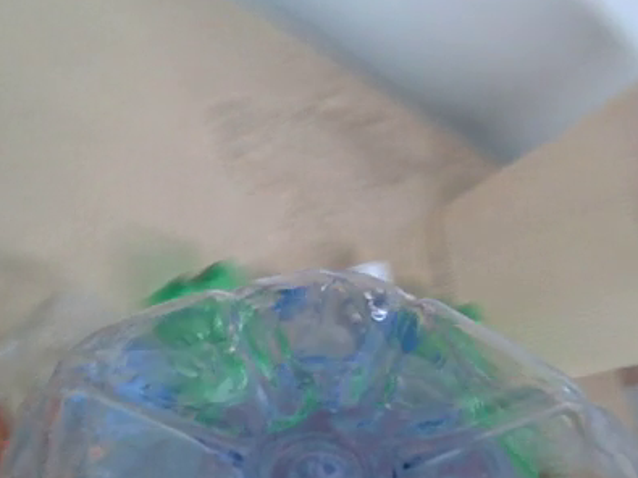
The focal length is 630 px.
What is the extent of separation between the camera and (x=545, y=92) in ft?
2.867

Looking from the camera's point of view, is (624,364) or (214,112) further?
(624,364)

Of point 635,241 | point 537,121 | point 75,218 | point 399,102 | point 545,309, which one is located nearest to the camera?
point 75,218

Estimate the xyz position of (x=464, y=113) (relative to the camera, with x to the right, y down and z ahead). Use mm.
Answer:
(204, -175, 902)

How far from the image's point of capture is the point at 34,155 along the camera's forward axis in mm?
378

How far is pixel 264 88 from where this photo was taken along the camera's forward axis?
56.3 centimetres

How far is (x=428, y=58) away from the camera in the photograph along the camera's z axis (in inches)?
31.90

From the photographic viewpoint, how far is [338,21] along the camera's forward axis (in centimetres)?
75.2

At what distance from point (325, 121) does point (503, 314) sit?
0.804 ft

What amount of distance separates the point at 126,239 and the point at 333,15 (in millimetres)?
454

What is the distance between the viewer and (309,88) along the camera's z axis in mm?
612

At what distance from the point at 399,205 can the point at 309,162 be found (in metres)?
0.122

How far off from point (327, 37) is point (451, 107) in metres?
0.264

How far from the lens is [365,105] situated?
2.205 feet

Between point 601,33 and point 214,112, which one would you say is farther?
point 601,33

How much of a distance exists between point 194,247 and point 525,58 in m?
0.569

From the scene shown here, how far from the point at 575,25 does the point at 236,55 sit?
44.8cm

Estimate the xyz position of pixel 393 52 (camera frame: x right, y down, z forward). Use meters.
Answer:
(0.092, -0.232, 0.799)

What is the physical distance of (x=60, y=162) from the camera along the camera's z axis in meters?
0.389

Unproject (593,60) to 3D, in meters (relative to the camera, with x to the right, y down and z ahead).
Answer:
(0.351, -0.228, 0.824)

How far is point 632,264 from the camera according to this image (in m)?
0.498

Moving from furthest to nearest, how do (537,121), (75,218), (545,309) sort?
(537,121) → (545,309) → (75,218)

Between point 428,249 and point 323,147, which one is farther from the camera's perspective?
point 428,249
